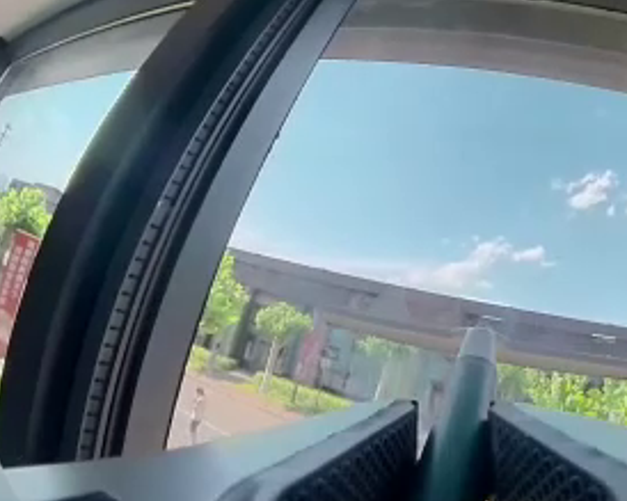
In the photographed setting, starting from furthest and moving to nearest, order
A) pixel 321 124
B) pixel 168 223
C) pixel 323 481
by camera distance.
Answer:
1. pixel 321 124
2. pixel 168 223
3. pixel 323 481

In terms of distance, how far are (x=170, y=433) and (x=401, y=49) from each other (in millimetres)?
483

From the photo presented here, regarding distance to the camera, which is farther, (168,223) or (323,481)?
(168,223)

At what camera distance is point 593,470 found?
0.161ft

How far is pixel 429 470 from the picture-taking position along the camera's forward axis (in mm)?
90

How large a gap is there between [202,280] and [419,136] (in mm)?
256

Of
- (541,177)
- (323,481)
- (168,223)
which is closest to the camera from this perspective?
(323,481)

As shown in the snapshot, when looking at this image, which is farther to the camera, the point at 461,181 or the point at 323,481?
the point at 461,181

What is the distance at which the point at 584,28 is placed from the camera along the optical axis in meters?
0.284

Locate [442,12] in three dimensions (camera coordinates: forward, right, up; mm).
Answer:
(376, 146, 317)

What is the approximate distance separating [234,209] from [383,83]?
0.213 m

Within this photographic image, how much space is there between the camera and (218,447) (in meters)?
0.080

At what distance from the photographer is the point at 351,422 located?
0.305 feet

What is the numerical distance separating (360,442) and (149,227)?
11.10 inches

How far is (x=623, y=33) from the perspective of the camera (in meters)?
0.258

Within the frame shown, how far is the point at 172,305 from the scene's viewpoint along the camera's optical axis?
0.330 meters

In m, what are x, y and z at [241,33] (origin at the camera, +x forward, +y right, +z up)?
(0.364, -0.094, 0.234)

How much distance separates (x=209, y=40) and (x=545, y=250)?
39.5 cm

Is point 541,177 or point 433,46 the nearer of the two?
point 541,177

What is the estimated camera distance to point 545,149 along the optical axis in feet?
0.888

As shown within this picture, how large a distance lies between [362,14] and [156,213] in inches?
14.40

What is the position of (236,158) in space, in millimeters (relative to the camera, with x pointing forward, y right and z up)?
(361, -80, 90)

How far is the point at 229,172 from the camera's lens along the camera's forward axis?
0.359 meters
